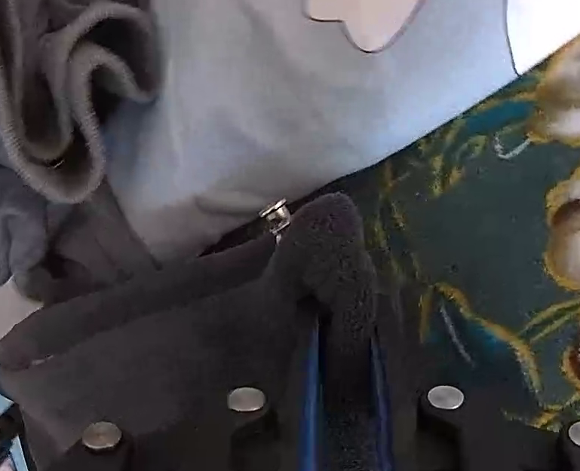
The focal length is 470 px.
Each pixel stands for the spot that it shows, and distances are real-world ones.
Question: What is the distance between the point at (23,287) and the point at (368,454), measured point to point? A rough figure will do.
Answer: About 193 millimeters

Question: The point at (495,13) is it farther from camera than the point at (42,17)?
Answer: No

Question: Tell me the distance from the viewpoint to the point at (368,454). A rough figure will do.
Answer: About 109 millimeters

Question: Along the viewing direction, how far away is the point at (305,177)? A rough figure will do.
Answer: About 167 millimeters

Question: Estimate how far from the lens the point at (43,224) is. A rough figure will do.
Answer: About 199 millimeters

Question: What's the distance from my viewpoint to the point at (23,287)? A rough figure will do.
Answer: About 214 millimeters

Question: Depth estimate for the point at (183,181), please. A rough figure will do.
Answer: About 179 millimeters

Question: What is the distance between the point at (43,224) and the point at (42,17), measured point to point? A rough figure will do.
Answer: About 95 millimeters

